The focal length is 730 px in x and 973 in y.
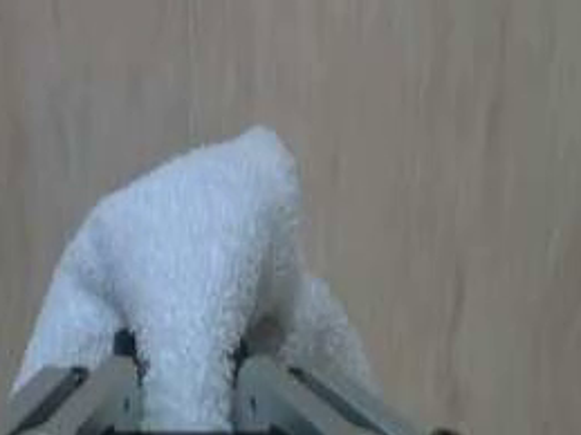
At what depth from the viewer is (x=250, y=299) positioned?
211 millimetres

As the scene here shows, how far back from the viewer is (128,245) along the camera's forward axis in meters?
0.215

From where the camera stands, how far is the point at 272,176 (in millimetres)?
225

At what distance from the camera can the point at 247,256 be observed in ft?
0.693

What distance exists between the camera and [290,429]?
169mm

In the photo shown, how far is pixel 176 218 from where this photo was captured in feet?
0.704
